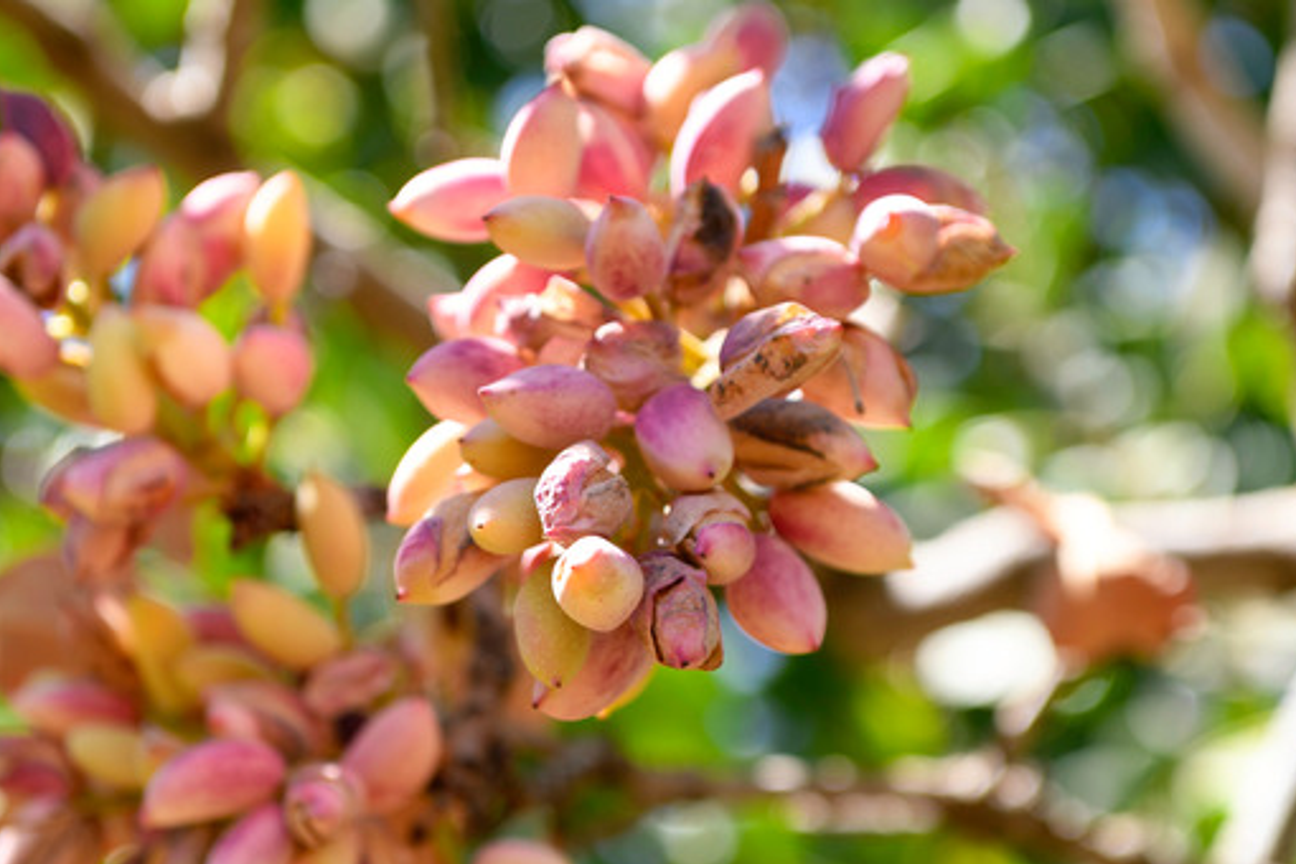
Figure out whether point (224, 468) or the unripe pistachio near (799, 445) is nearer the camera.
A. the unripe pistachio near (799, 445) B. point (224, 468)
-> A
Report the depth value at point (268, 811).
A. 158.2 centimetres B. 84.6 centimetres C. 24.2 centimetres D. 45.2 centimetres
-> D
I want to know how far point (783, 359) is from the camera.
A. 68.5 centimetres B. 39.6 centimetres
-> B
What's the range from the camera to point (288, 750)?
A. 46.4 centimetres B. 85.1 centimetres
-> A
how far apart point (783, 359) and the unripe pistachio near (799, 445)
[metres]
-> 0.015 metres
